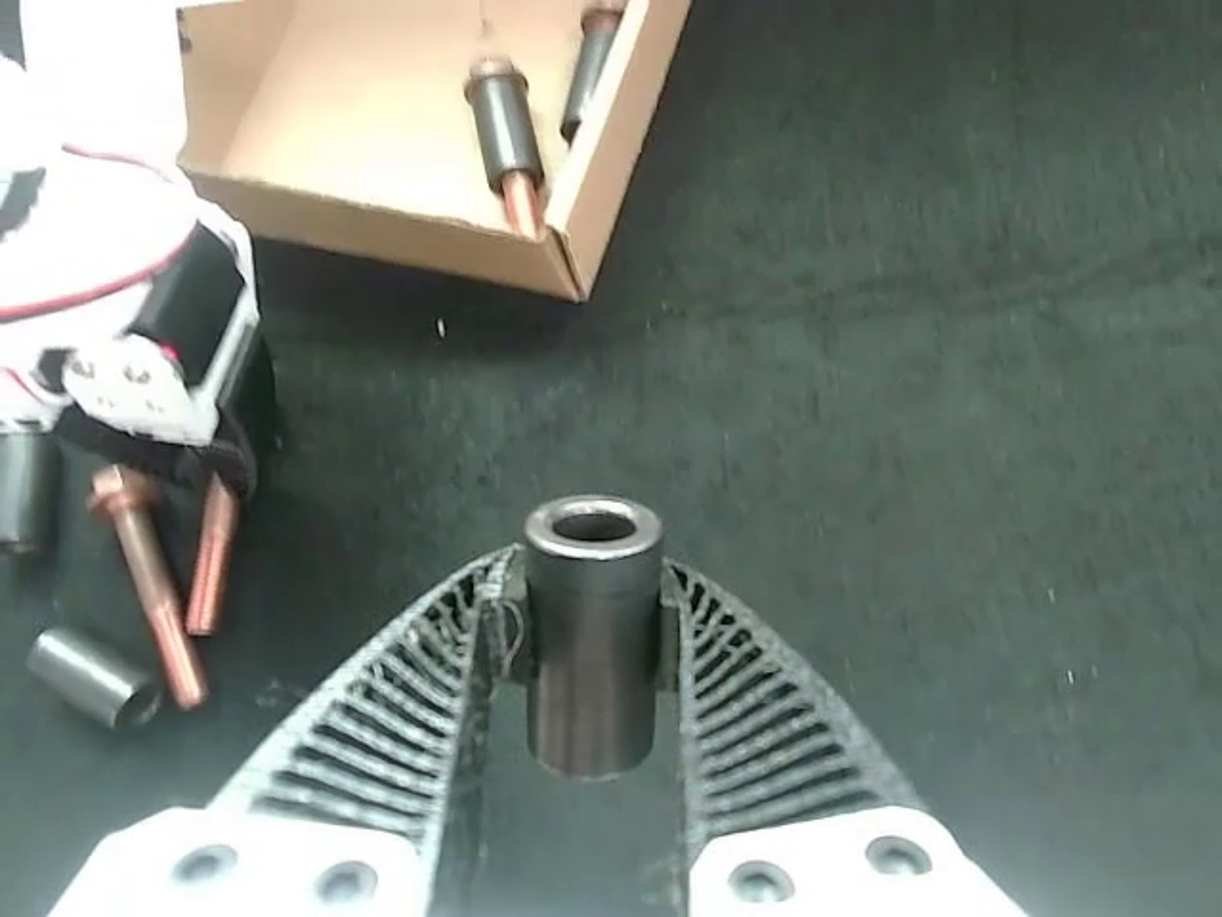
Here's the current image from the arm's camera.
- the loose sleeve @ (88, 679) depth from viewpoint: 243mm
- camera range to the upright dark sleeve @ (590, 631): 121mm
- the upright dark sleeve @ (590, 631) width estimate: 19mm
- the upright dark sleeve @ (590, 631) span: 42mm
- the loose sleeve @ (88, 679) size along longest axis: 38mm
